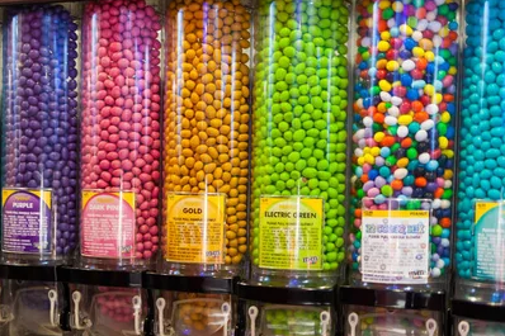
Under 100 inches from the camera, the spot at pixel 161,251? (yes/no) Yes.
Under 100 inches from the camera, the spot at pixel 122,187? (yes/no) Yes.
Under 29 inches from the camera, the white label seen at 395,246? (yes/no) No.
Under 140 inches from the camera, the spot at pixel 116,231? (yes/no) Yes.
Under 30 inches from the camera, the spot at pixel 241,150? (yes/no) No.
